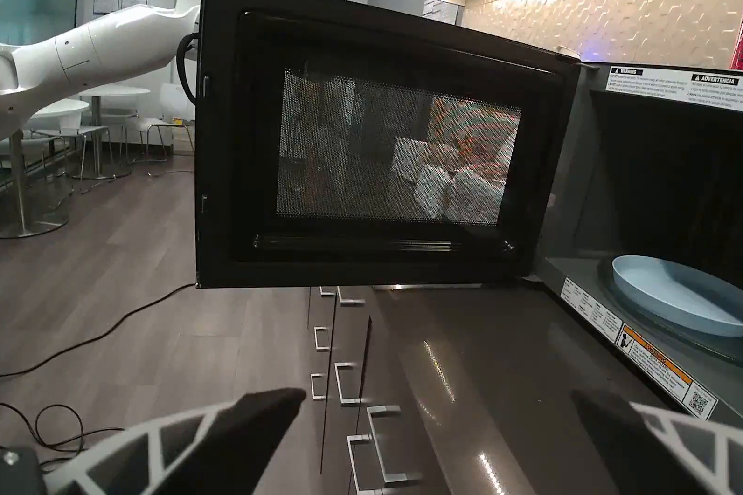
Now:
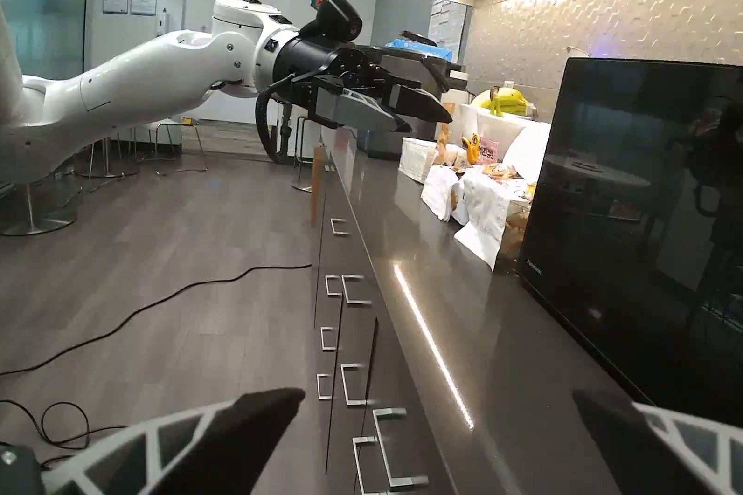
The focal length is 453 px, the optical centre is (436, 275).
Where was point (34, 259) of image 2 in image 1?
[26, 262]
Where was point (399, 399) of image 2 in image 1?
[392, 397]
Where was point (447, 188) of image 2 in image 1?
[439, 187]
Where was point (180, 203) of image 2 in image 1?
[172, 205]
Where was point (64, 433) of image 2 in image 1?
[58, 436]
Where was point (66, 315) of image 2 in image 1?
[59, 318]
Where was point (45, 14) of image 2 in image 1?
[36, 15]
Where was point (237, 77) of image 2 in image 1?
moved
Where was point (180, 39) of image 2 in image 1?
moved
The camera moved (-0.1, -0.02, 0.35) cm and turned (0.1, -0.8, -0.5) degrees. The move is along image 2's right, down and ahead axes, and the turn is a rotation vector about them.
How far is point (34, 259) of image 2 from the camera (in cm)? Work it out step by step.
Same point in image 1: (26, 262)
Lens distortion: too large to triangulate
Estimated depth ≈ 207.0 cm
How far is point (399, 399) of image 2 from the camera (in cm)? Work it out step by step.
Same point in image 1: (392, 397)
Lens distortion: small
Corrected for the turn = (392, 397) rotated by (-0.1, 0.8, 0.5) degrees = (397, 397)
Shift in x = 397 − 399 = -2 px, too small to triangulate
Estimated depth ≈ 43.9 cm
